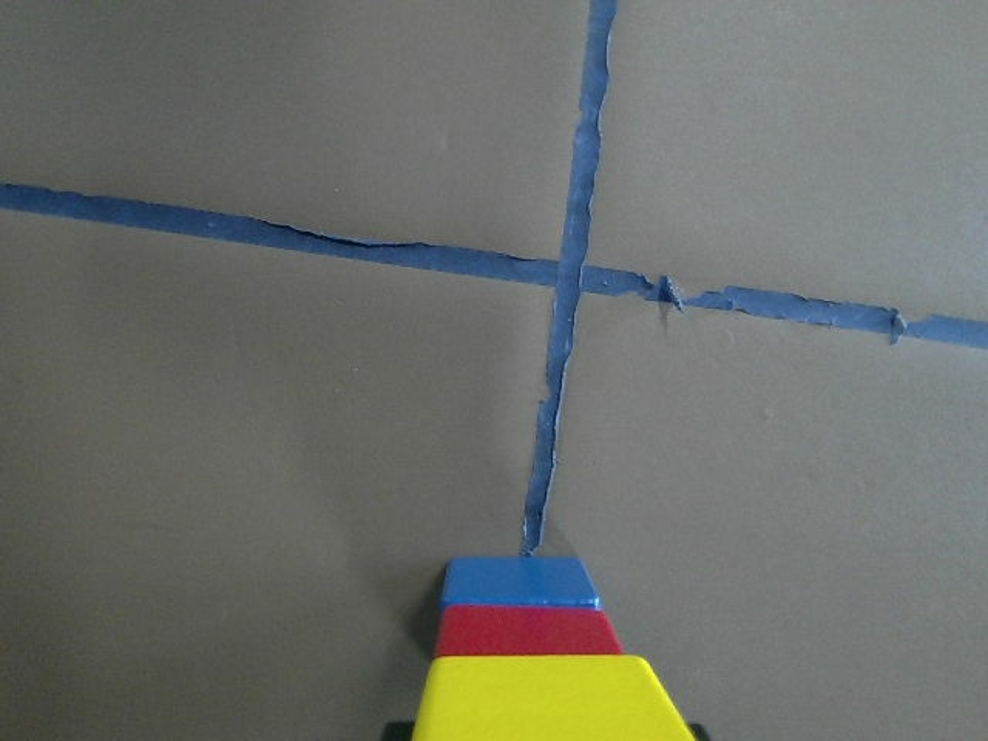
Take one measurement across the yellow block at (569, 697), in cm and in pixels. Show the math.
Physical size ~ 5.0 cm
Opposite edges: (423, 697), (669, 697)
Size in the image = 669 - 423 = 246 px
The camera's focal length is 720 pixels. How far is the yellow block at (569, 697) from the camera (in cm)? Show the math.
Depth = focal length * physical size / size in the image = 720 * 5.0 / 246 = 14.6 cm
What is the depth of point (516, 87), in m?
0.27
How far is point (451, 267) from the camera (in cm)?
26.8
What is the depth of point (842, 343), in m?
0.27
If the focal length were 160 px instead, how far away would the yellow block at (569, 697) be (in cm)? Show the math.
Depth = focal length * physical size / size in the image = 160 * 5.0 / 246 = 3.3 cm
